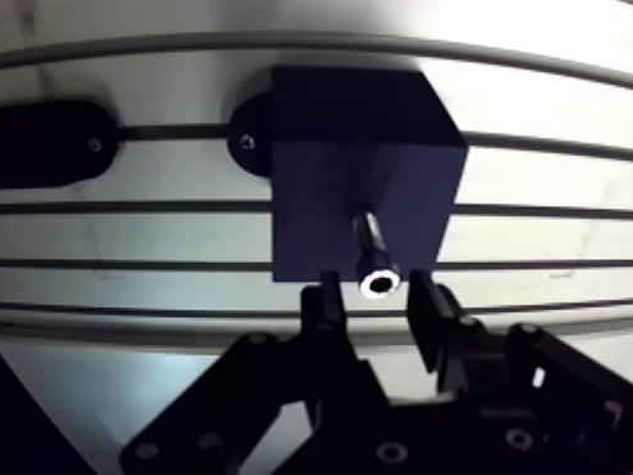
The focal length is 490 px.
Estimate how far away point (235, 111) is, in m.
0.232
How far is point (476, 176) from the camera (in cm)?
26.5
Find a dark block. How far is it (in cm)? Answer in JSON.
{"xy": [356, 152], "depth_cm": 17.3}
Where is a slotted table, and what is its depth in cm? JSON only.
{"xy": [590, 202], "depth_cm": 27.9}
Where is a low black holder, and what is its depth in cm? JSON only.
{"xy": [32, 143], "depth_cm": 22.5}
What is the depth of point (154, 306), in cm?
33.9
